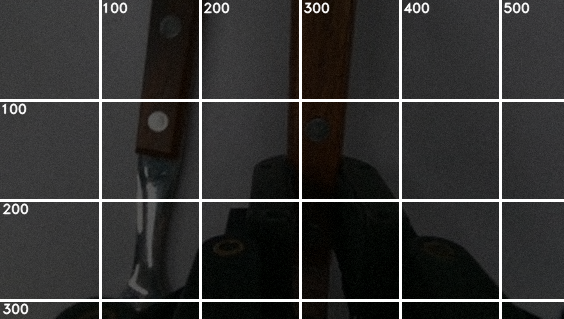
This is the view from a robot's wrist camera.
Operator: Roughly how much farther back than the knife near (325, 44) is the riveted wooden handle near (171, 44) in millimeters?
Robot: 30 mm
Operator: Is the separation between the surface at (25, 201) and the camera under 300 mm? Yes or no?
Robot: yes
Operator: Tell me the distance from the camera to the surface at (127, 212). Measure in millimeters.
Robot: 120 mm
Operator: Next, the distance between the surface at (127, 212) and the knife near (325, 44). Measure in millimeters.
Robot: 82 mm
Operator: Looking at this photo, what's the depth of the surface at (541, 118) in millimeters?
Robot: 119 mm
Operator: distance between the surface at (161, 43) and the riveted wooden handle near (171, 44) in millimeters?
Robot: 3 mm
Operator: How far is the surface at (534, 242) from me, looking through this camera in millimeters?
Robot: 122 mm
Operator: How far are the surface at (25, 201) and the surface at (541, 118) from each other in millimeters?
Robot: 163 mm
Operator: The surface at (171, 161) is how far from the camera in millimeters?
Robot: 113 mm
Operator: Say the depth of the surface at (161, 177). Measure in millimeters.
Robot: 115 mm
